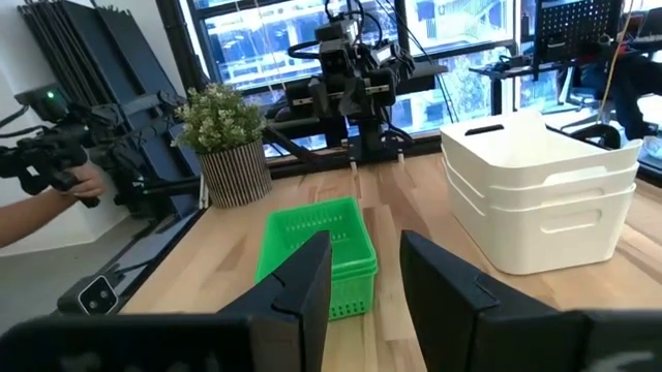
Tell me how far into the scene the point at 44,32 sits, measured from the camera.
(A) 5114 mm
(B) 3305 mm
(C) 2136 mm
C
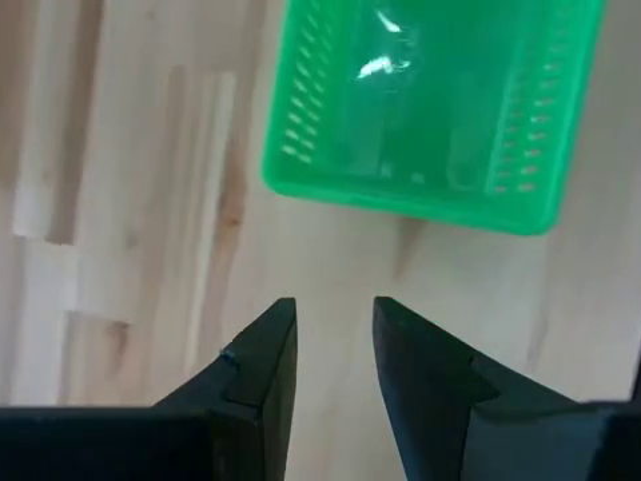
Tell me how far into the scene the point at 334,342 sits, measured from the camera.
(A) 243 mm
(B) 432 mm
A
